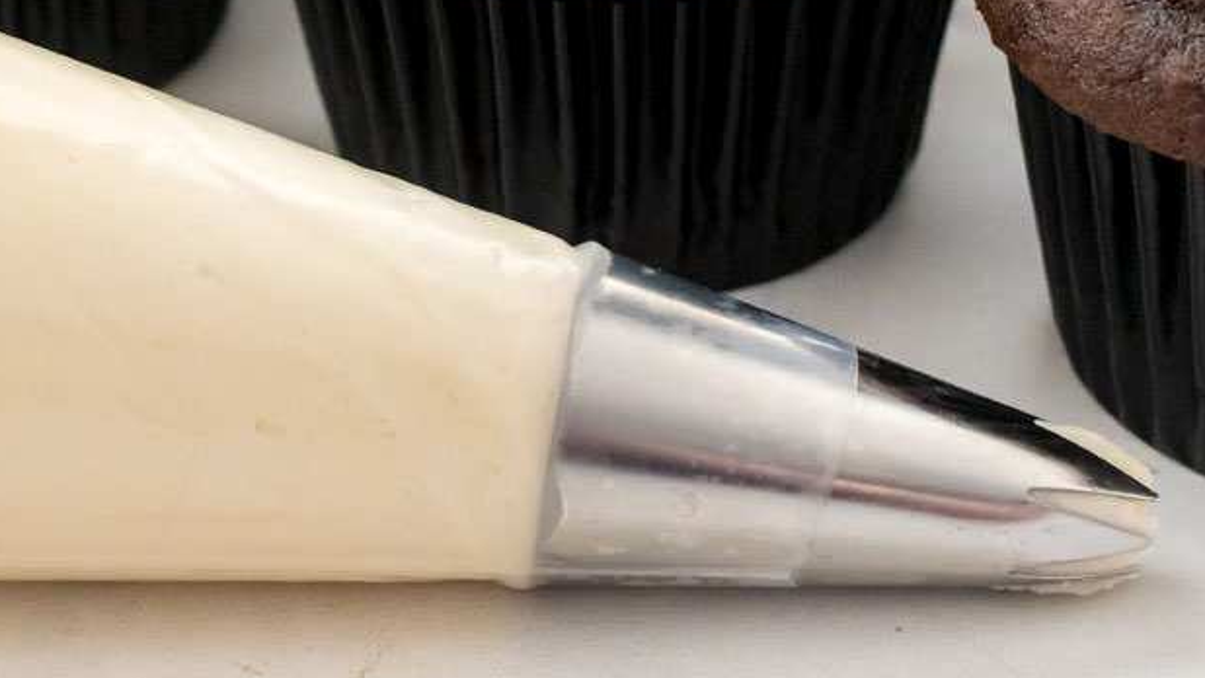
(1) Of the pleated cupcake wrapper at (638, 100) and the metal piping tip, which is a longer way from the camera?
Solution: pleated cupcake wrapper
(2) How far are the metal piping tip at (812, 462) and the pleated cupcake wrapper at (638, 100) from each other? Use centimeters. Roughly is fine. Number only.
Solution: 5
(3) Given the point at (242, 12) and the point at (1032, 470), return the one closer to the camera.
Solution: point at (1032, 470)
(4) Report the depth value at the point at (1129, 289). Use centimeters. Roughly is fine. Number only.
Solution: 28
